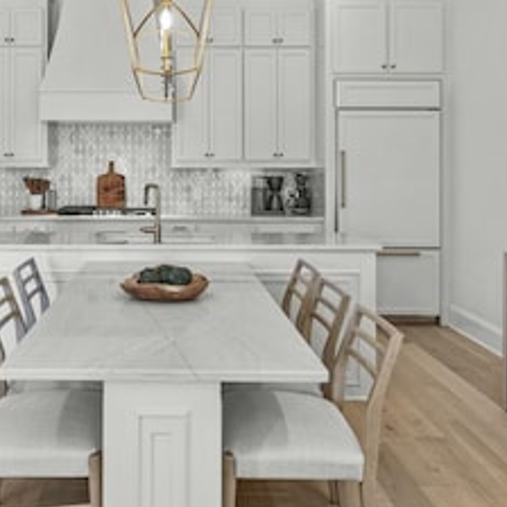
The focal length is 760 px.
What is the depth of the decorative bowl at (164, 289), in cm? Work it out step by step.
Edges: (123, 291), (209, 286)
True span ≈ 32.3 cm
Span in pixels = sqrt((209 - 123)^2 + (291 - 286)^2) = 86 px
Distance from the camera = focal length * true span / span in pixels = 760 * 32.3 / 86 = 285.4 cm
